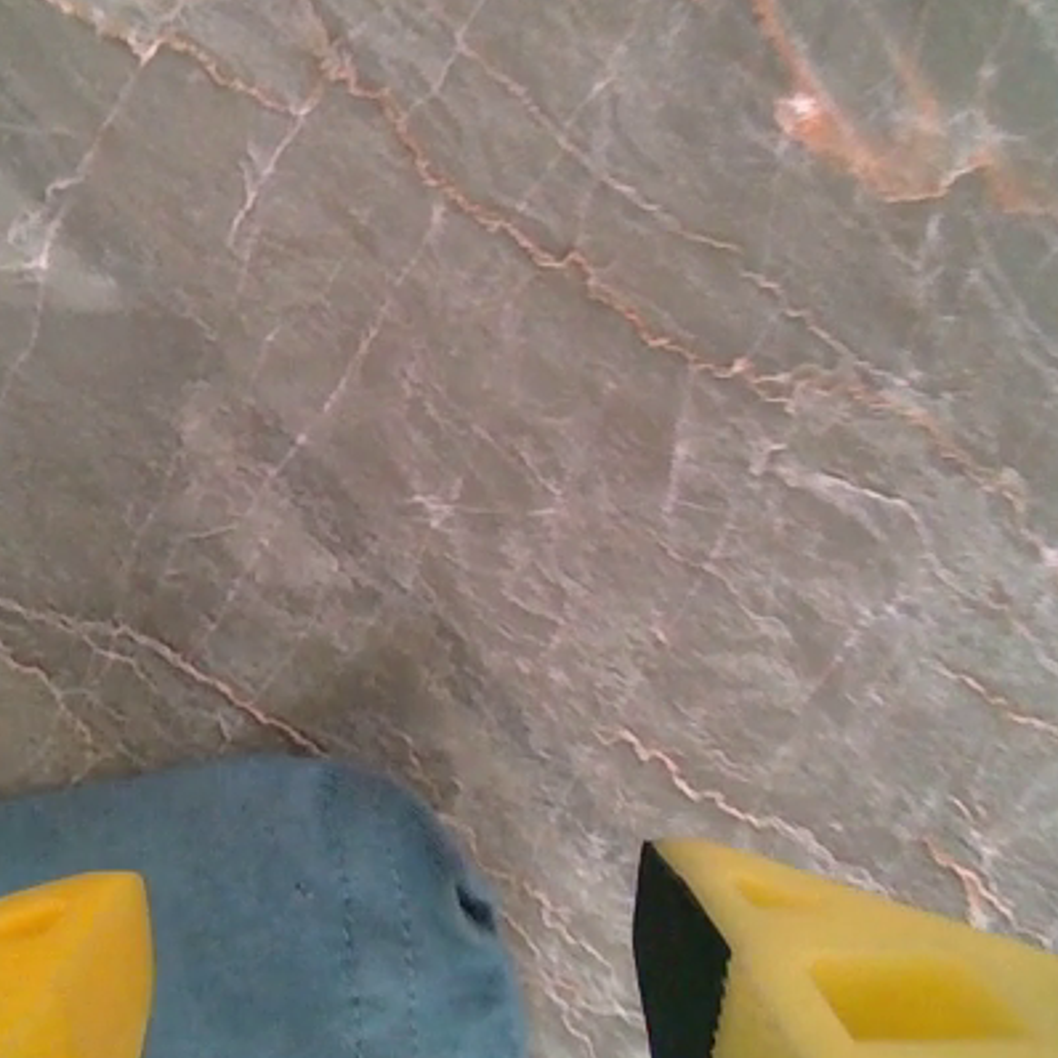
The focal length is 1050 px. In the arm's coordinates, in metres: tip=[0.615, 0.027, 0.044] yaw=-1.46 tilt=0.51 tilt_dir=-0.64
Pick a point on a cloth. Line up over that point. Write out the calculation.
Cloth: pixel (333, 984)
Where the gripper would land: (319, 810)
Gap right in the picture ≈ 0.001 m
Gap up in the picture ≈ -0.020 m
Picture right, in the arm's axes = (cos(yaw), sin(yaw)) = (cos(-1.46), sin(-1.46)) = (0.111, -0.994)
Picture up, in the arm's axes = (-sin(yaw), cos(yaw)) = (0.994, 0.111)
Move = gap right · picture right + gap up · picture up = 0.001 · (0.111, -0.994) + (-0.020) · (0.994, 0.111) = (-0.020, -0.003) m
Target = tip + move = (0.615, 0.027) + (-0.020, -0.003) = (0.595, 0.024) m
Distance to move = √((-0.020)² + (-0.003)²) = 0.02022 m
Lined up before moving (within 0.02 m)? 0.02022 ≥ 0.02, so no
